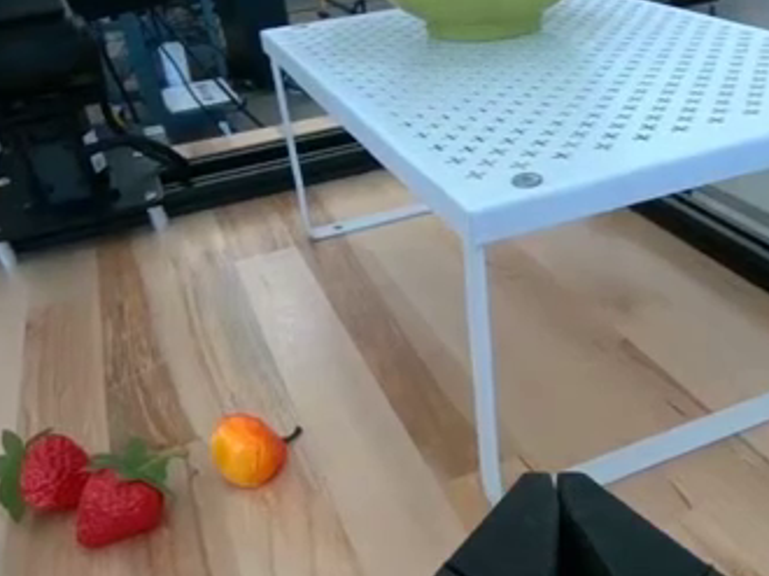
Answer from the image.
If the strawberry at <40, 472> were pushed sideways toward the image's middle, would it go right or left?
Answer: right
If the gripper must move away from the strawberry at <40, 472>, should it shift right or left in this view?
Answer: right
Would the NumPy slice img[:, img.shape[1] // 2:] include the part of the white perforated metal stand at <572, 122>?
Answer: yes
